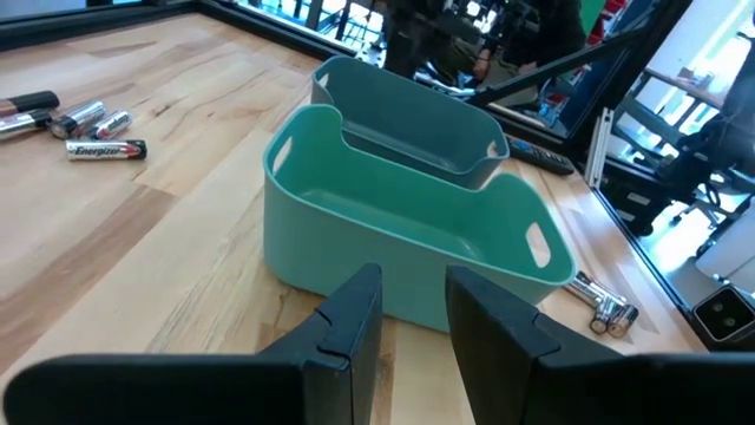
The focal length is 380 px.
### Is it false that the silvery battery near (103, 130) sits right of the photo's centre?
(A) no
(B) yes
B

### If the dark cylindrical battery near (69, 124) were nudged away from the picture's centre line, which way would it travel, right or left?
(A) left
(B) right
A

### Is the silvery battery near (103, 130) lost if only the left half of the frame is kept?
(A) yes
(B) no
B

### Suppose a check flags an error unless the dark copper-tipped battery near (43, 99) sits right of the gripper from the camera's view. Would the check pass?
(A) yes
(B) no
B

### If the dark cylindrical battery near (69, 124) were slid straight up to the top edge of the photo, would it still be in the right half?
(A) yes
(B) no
B

